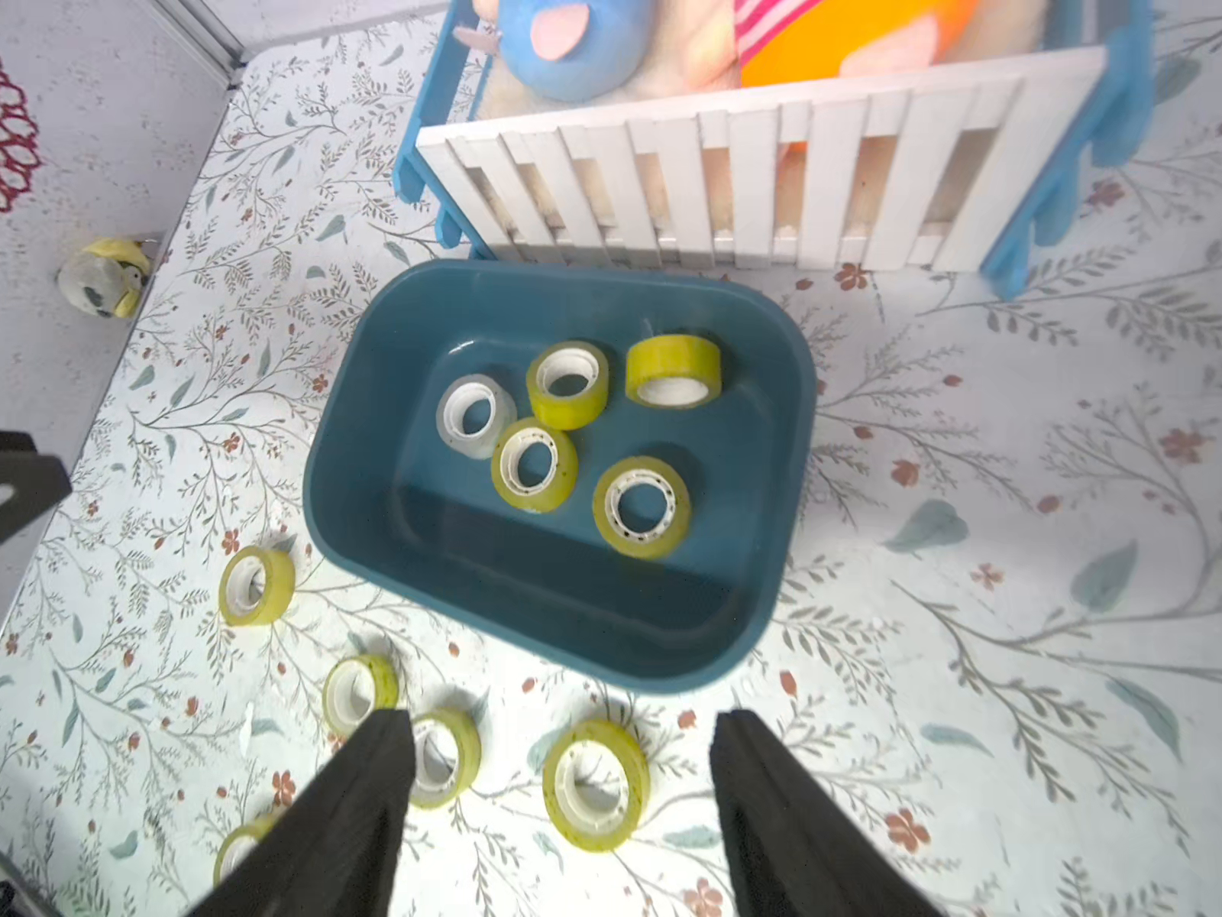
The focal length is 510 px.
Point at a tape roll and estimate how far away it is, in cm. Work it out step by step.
Pixel: (594, 823)
Edge pixels: (543, 785), (649, 785)
Apparent size = 649 − 543 = 106 px
Actual size ≈ 5.0 cm
Distance from the camera = focal length × actual size / apparent size = 510 × 5.0 / 106 = 24.1 cm
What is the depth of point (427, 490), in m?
0.328
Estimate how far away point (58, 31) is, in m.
0.498
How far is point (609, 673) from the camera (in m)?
0.198
